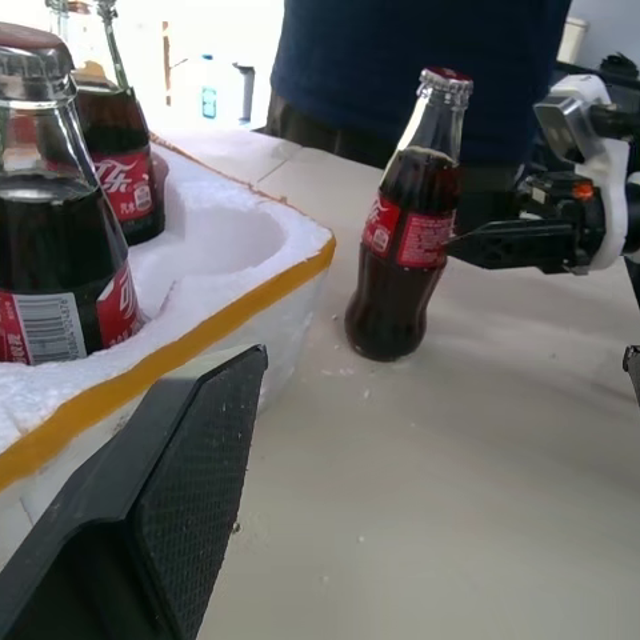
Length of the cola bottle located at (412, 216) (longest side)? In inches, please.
7.1 inches
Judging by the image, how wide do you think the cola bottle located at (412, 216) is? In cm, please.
4.8 centimetres
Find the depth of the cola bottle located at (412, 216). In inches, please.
11.9 inches
